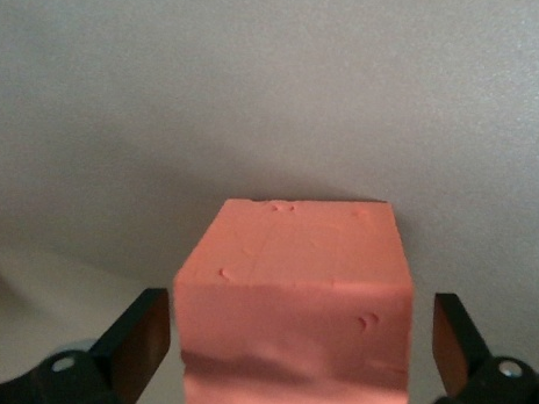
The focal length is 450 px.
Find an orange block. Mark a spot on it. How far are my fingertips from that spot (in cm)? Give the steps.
Where the fingertips would meet: pixel (301, 315), depth ≈ 16.4 cm
Orange block: pixel (294, 291), depth ≈ 11.4 cm
Forward = object depth - fingertip depth = 11.4 - 16.4 = -5.0 cm
Right of the fingertips ≈ 0.1 cm
Down from the fingertips ≈ -2.5 cm
Distance = √(forward² + right² + down²) = √((-5.0)² + 0.1² + (-2.5)²) = 5.6 cm
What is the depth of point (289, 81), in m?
0.160
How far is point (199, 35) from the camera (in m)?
0.156
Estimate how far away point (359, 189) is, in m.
0.170
